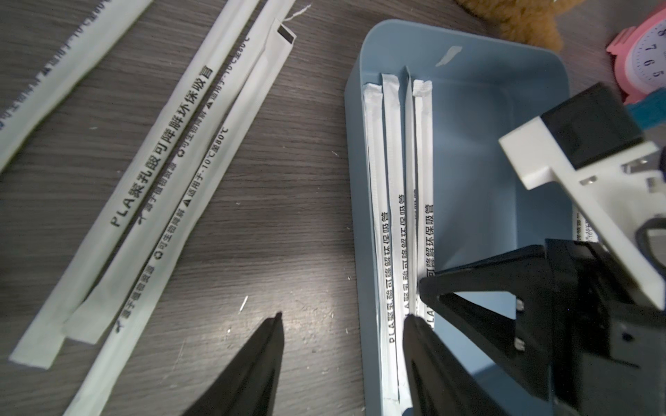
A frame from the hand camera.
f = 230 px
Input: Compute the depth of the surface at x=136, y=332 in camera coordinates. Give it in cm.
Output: about 11.9 centimeters
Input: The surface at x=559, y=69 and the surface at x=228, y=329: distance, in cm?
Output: about 29.2 centimeters
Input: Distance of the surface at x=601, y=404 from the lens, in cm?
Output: about 9.2 centimeters
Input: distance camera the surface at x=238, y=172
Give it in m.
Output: about 0.138 meters
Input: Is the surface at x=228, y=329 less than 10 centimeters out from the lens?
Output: no
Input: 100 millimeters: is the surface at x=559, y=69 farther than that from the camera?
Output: yes
